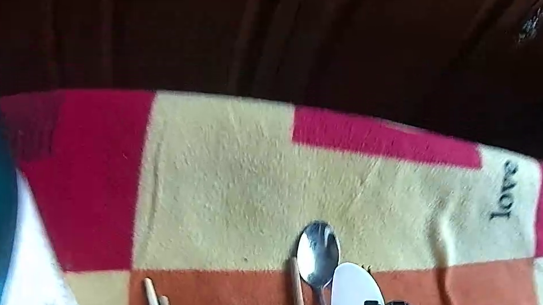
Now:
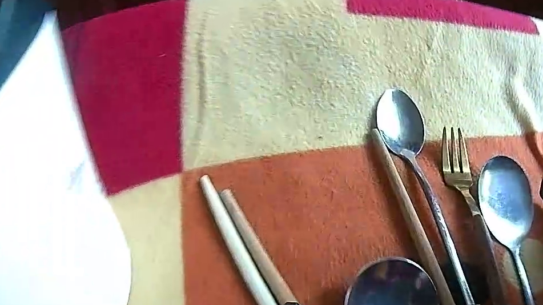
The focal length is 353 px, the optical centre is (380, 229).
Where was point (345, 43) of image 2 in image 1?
[283, 173]
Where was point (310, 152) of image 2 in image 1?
[235, 273]
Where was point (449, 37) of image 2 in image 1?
[384, 173]
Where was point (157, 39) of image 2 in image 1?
[121, 138]
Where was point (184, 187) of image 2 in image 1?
[131, 285]
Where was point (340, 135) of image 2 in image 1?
[263, 260]
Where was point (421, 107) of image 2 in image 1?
[341, 239]
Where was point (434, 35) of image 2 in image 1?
[370, 171]
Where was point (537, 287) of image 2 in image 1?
out of view
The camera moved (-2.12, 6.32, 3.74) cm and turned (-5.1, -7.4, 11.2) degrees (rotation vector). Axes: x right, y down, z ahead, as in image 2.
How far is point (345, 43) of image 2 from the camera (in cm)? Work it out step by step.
Same point in image 1: (283, 173)
Lens distortion: too large to triangulate
Depth: about 18.4 cm
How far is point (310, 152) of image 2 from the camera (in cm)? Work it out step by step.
Same point in image 1: (235, 273)
Lens distortion: too large to triangulate
Depth: about 18.0 cm
